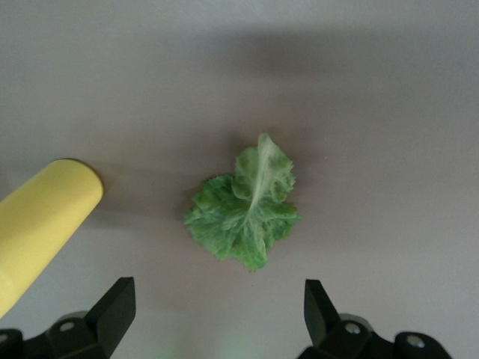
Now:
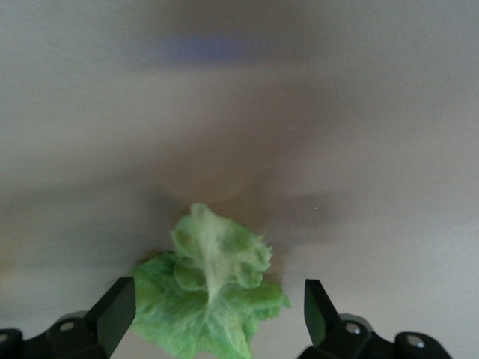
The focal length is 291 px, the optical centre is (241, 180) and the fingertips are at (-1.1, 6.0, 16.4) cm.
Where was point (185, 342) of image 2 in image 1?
[224, 243]
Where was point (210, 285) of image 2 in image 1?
[255, 192]
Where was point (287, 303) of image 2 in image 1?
[298, 219]
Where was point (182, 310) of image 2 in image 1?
[230, 214]
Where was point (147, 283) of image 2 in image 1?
[210, 193]
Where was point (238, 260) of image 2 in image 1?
[275, 178]
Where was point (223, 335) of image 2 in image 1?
[252, 238]
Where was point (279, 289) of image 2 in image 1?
[294, 209]
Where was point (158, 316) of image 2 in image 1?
[215, 215]
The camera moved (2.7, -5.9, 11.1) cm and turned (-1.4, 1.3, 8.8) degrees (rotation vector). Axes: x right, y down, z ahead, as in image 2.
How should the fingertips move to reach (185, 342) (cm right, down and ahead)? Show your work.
Same point in image 1: (224, 243)
Lens distortion: small
Corrected for the turn = (224, 243) rotated by (1.4, -1.3, -8.8) degrees = (227, 238)
Disparity in y = 238 - 342 = -104 px
Pixels from centre = 238 - 180 = 58 px
Depth = (focal length * move down - pixels from centre * move ahead) / disparity = (291 * (-5.9) - 58 * 11.1) / (-104) = (-1716.9 - 643.8) / (-104) = -2360.7 / (-104) = 22.7 cm
Right of the camera = (x - centre x) * depth / focal length = (185 - 241) * 22.7 / 291 = -4.4 cm
Down from the camera = (y - centre y) * depth / focal length = (342 - 180) * 22.7 / 291 = 12.6 cm
Offset = (right, down, depth) - fingertips = (-4.4, 12.6, 22.7) - (-1.1, 6.0, 16.4) = (-3.3, 6.6, 6.3) cm
Between the fingers? no
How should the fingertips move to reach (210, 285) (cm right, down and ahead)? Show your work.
Same point in image 1: (255, 192)
Lens distortion: small
Corrected for the turn = (255, 192) rotated by (1.4, -1.3, -8.8) degrees = (250, 183)
Disparity in y = 183 - 285 = -102 px
Pixels from centre = 183 - 180 = 3 px
Depth = (focal length * move down - pixels from centre * move ahead) / disparity = (291 * (-5.9) - 3 * 11.1) / (-102) = (-1716.9 - 33.3) / (-102) = -1750.2 / (-102) = 17.2 cm
Right of the camera = (x - centre x) * depth / focal length = (210 - 241) * 17.2 / 291 = -1.8 cm
Down from the camera = (y - centre y) * depth / focal length = (285 - 180) * 17.2 / 291 = 6.2 cm
Offset = (right, down, depth) - fingertips = (-1.8, 6.2, 17.2) - (-1.1, 6.0, 16.4) = (-0.7, 0.2, 0.8) cm
Between the fingers? maybe
